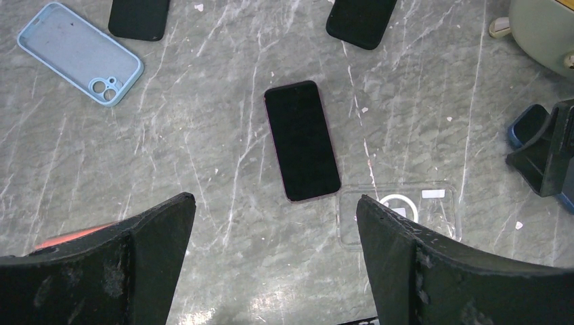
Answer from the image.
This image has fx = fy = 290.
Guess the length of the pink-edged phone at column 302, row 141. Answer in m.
~0.145m
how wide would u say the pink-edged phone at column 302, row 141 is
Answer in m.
~0.069m
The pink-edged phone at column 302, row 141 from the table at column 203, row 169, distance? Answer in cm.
~12.9cm
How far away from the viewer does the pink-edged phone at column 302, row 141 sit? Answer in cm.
~36.7cm
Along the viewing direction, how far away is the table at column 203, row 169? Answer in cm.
~36.8cm
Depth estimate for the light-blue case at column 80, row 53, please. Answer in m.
~0.379m
